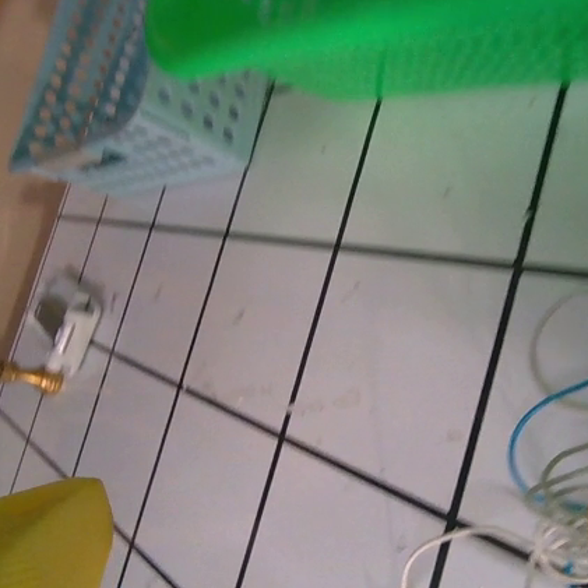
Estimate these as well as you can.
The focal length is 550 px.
(1) Thinking about the light blue basket at pixel (109, 126), would the green basket at pixel (340, 28) need to go farther away from the camera or closer to the camera to end up in the same spot?
(a) closer
(b) farther
Solution: b
(2) To bring the light blue basket at pixel (109, 126) to the green basket at pixel (340, 28), is the motion to the right or to the left in the image?
(a) right
(b) left
Solution: a
(3) gripper needs to close in on the green basket at pixel (340, 28) — up or down in the frame?
(a) up
(b) down
Solution: a
